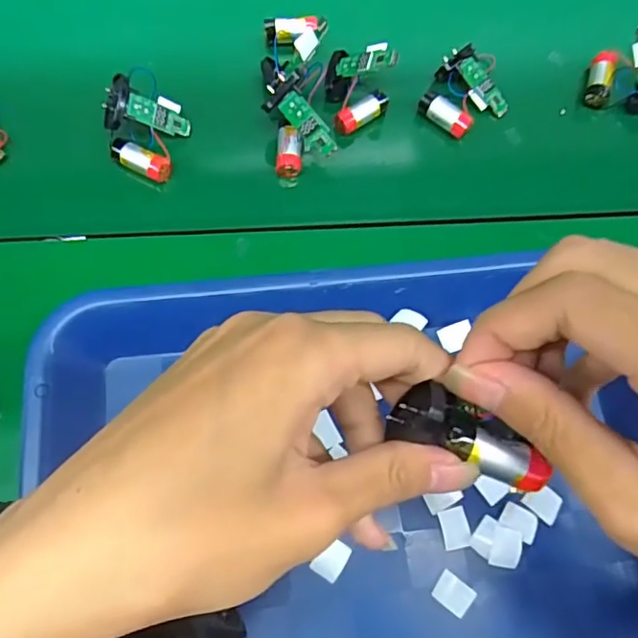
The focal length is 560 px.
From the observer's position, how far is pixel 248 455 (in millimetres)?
140

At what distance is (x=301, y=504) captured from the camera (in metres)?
0.15

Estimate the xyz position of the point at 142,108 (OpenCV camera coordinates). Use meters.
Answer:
(-0.110, -0.131, 0.351)

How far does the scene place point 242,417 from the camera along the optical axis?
14.0 cm

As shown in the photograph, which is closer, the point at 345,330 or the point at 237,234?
the point at 345,330

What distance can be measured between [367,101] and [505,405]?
265 mm

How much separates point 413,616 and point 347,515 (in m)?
0.16

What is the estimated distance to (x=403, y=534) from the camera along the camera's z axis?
0.29 meters

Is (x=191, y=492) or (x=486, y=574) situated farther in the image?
(x=486, y=574)

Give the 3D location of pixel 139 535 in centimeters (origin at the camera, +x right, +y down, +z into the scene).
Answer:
(-4.2, 5.1, 13.2)

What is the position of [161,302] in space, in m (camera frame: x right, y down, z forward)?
(-0.084, -0.009, 0.302)

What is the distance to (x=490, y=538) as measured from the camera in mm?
294

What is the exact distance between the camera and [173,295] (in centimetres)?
30.5

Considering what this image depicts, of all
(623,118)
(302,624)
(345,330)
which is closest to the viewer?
(345,330)

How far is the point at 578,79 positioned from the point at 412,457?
13.66 inches

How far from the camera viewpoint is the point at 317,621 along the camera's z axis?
0.28 m

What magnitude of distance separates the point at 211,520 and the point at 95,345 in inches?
7.37

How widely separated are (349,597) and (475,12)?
0.42 m

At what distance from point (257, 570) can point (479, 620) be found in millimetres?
195

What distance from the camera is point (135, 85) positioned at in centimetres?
35.0

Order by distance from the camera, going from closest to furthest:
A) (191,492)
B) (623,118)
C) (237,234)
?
(191,492) < (237,234) < (623,118)

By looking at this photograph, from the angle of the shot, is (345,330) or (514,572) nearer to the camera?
(345,330)

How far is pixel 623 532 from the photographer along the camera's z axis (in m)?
0.15
